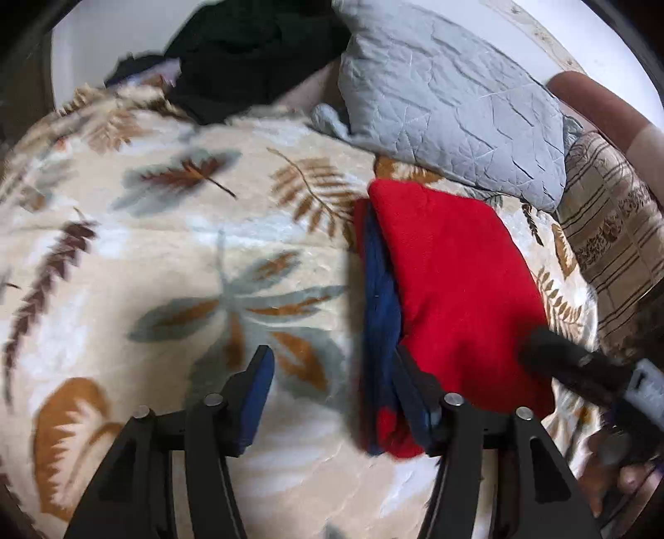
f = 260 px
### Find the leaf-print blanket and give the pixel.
(187,265)

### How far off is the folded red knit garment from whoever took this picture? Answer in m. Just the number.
0.173

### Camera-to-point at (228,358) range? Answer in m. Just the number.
0.156

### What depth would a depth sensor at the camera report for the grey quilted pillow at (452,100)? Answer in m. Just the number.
0.287

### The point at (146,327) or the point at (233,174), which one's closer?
point at (146,327)

